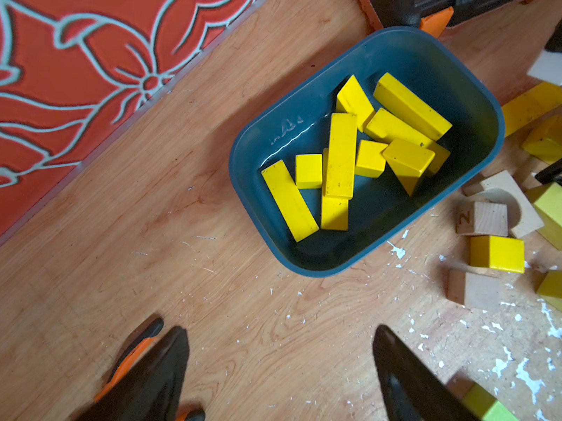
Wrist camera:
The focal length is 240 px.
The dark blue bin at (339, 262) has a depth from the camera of 22.1 cm.
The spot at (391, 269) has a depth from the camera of 26.4 cm.
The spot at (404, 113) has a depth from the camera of 26.9 cm.
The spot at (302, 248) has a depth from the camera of 27.6 cm.
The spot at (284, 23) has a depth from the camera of 33.1 cm.
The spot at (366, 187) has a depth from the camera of 28.0 cm.
